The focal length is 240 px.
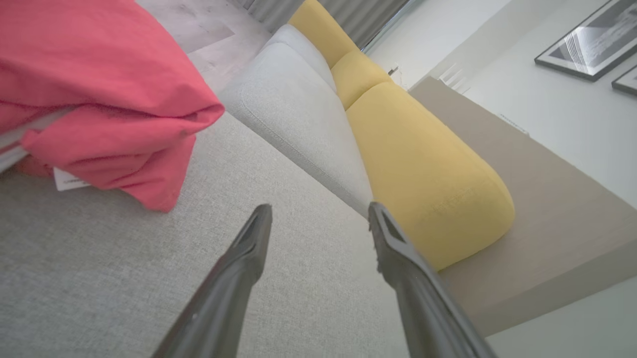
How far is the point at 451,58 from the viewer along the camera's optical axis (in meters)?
1.680

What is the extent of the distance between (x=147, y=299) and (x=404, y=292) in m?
0.176

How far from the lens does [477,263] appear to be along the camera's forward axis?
2.715ft

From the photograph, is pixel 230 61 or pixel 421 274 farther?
pixel 230 61

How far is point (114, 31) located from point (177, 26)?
155.3 cm

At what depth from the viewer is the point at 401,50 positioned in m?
2.324

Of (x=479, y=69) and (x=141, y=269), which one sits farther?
(x=479, y=69)

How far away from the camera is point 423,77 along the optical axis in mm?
1758

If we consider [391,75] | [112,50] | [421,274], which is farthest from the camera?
[391,75]

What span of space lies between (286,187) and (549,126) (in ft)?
4.787

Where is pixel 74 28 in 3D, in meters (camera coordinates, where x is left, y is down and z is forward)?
(0.152, -0.101, 0.141)

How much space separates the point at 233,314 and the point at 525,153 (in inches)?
47.14

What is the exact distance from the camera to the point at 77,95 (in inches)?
5.07

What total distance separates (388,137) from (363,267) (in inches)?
31.70

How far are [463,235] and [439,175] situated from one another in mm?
202

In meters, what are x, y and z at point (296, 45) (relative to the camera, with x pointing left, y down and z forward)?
(0.146, -0.969, 1.615)

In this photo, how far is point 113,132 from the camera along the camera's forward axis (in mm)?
138

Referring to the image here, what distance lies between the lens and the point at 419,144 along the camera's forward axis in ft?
2.945

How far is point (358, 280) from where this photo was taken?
354 millimetres

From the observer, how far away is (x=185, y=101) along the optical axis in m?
0.166

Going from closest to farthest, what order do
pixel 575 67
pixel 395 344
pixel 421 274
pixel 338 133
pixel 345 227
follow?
pixel 421 274
pixel 395 344
pixel 345 227
pixel 338 133
pixel 575 67

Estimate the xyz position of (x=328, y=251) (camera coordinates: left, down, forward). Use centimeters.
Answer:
(-1.4, 8.7, 34.4)
